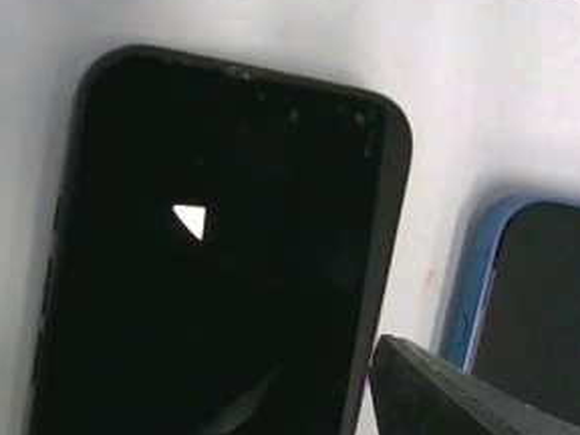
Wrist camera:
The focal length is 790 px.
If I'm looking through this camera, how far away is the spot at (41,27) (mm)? About 146 millimetres from the camera.
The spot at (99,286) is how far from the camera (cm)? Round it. I'd say 15 centimetres.
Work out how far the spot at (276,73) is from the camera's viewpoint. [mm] Estimated at 164 millimetres.
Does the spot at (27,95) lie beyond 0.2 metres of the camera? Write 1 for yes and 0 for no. 0
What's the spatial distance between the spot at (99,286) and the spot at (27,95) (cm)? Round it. Estimated: 4 centimetres.
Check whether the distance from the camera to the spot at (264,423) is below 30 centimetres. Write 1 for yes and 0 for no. 1
